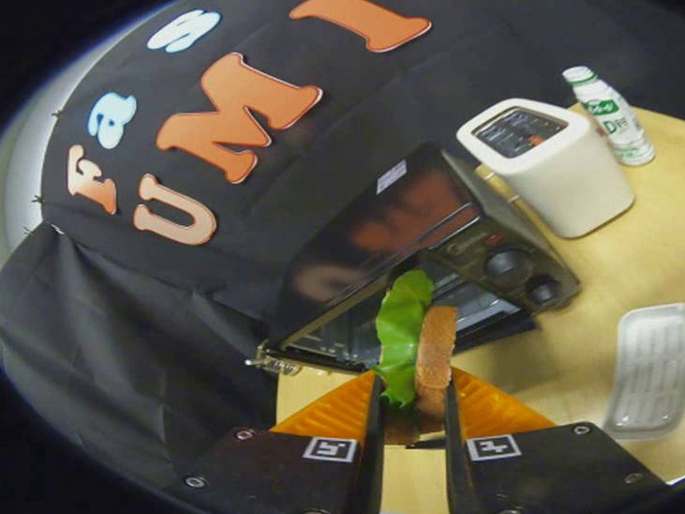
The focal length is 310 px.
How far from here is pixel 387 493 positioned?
0.310 metres

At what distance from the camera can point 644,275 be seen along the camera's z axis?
0.620ft

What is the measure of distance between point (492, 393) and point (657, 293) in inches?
9.50

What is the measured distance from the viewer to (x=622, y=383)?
0.152m

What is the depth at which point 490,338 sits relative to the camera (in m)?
0.300

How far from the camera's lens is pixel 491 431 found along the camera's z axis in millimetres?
72

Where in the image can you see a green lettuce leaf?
(399, 322)

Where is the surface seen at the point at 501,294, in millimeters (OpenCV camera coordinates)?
(138, 37, 240)

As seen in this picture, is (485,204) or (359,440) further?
(485,204)

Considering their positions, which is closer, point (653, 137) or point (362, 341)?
point (653, 137)

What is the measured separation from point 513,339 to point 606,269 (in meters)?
0.142

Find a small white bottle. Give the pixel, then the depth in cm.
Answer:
(612, 114), 21.3 cm

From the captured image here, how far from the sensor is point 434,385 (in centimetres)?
11.0

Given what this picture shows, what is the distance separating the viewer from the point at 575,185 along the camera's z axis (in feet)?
0.748

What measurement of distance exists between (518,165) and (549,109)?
4.37 inches

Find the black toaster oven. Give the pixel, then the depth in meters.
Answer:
(415, 254), 0.222 meters

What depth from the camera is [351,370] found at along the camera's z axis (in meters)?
0.468

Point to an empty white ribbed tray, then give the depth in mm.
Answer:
[654,367], 131 mm

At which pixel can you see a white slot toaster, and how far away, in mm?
(549, 164), 220 mm

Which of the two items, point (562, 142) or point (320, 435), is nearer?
point (320, 435)

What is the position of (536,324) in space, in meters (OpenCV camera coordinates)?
(0.211, 0.086, 0.283)

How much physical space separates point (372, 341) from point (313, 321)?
0.618 ft
